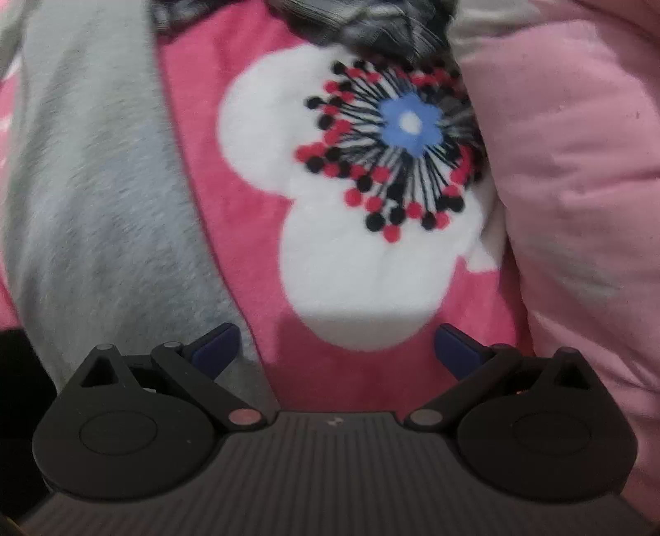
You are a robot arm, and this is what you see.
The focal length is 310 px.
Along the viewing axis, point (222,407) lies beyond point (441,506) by 1.0 inches.
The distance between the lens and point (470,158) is 6.2 inches.
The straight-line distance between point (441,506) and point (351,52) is 8.5 inches.
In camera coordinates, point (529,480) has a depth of 1.5 inches.
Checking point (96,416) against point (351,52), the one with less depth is point (96,416).
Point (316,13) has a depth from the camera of 5.6 inches.
